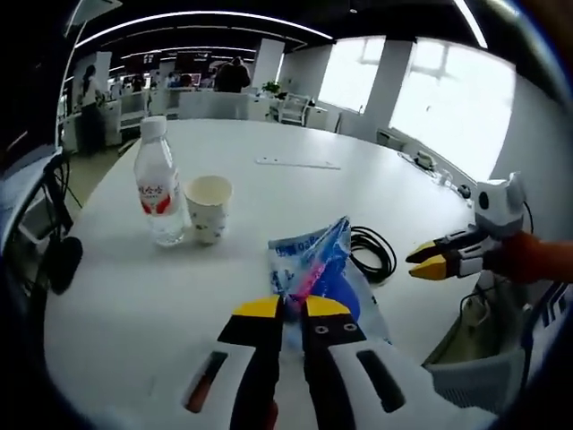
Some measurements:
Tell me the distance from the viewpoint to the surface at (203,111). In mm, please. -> The surface at (203,111) sits about 865 mm away.
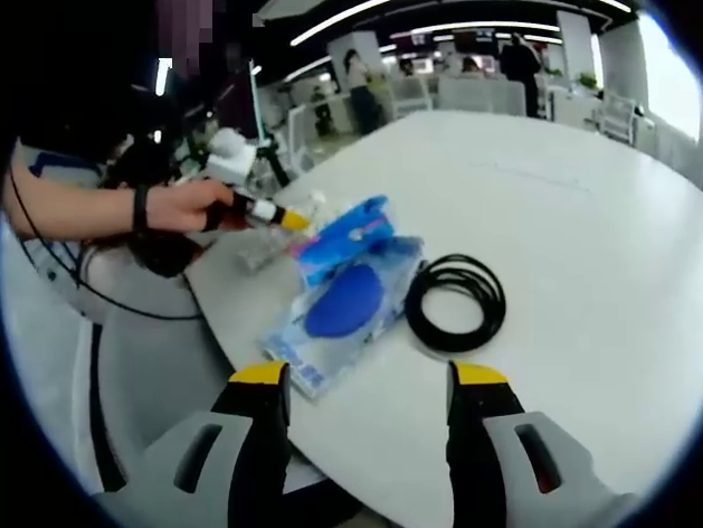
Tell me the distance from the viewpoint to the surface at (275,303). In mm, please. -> The surface at (275,303) sits about 316 mm away.
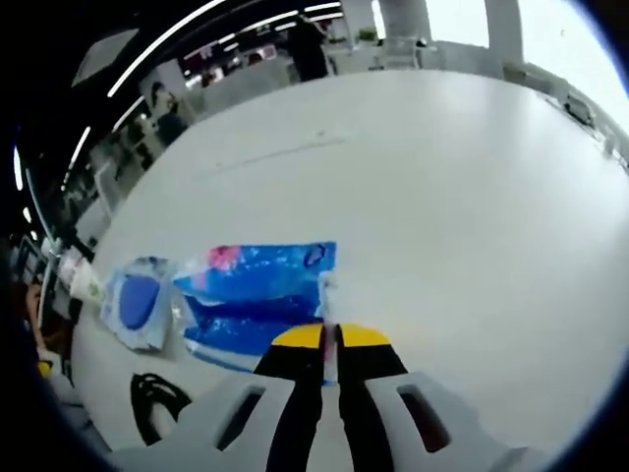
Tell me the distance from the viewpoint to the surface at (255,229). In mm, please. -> The surface at (255,229) sits about 206 mm away.
